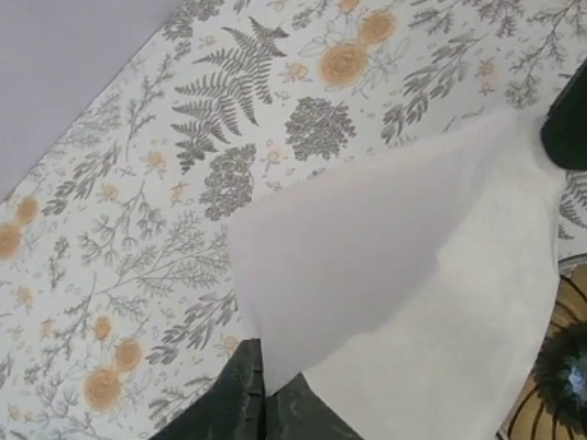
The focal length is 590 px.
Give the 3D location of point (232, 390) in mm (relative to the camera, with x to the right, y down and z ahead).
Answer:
(-11, 30, 101)

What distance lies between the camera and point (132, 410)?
0.507 m

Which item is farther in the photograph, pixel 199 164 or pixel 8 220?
pixel 8 220

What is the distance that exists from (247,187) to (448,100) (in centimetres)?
17.9

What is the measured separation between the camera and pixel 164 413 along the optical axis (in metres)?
0.495

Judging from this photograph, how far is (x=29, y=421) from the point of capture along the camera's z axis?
1.784 feet

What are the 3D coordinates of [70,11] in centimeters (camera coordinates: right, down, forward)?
(-19.8, -18.4, 53.1)

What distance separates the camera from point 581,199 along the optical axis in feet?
1.387

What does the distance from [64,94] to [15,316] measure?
0.744 feet

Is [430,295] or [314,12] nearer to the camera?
[430,295]

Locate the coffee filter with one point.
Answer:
[422, 284]

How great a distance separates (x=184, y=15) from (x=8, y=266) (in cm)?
31.1

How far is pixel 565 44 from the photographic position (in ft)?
1.494

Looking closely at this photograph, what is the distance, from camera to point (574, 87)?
0.437 ft

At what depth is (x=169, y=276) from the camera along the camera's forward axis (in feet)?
1.730

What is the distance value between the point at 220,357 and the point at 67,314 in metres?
0.172

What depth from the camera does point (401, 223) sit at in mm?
144

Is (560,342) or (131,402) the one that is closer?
(560,342)
